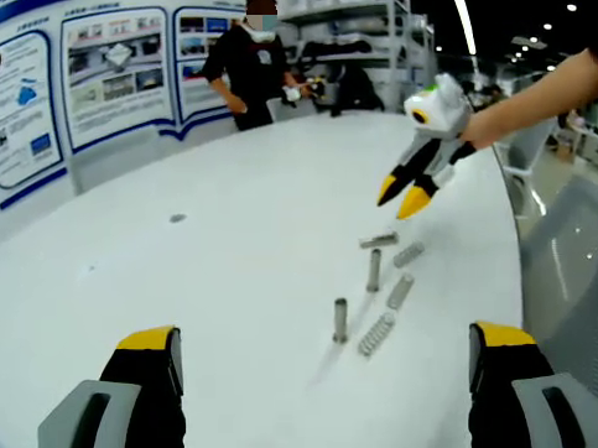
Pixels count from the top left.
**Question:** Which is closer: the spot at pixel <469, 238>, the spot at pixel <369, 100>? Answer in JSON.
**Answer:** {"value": "spot at pixel <469, 238>"}

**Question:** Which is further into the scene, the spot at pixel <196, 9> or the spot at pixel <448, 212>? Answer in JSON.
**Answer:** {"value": "spot at pixel <196, 9>"}

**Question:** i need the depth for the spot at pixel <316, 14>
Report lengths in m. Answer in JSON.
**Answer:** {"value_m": 2.06}

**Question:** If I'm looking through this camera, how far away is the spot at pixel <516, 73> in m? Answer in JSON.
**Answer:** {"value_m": 3.18}

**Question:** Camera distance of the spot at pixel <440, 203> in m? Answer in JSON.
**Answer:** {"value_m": 0.47}

